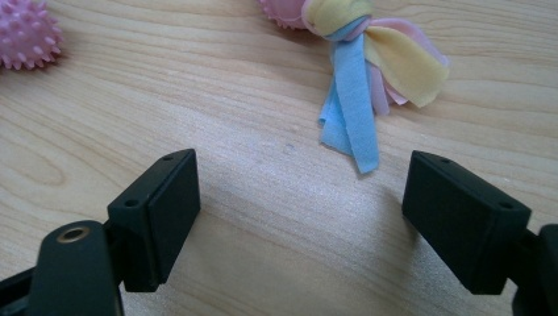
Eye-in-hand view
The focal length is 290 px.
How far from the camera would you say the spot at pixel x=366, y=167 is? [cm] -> 11 cm.
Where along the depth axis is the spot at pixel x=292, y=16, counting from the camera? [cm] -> 12 cm.
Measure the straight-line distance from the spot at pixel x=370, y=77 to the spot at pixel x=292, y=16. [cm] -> 4 cm.
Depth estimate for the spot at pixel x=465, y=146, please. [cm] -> 11 cm.
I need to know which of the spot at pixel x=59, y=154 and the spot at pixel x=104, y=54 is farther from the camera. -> The spot at pixel x=104, y=54.
